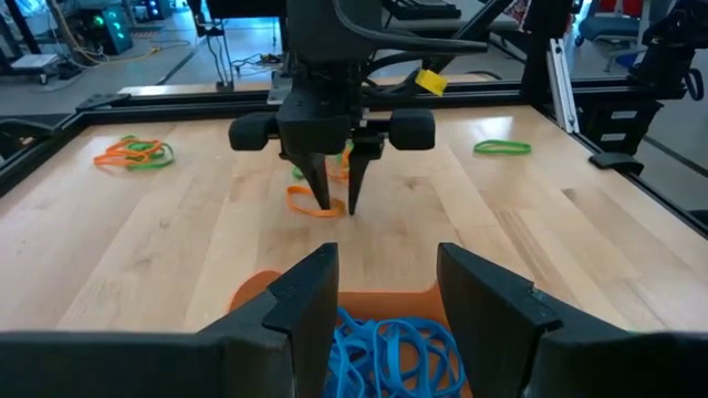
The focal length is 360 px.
How far forward is the orange basket at (377, 305), measured from the fingertips along where the gripper points (centimeters)? Round it. 11
Tell me the up/down offset of the orange basket at (377, 305) relative to the end effector's line of sight in the wrist image. Answer in centimeters. Round it. 9 down
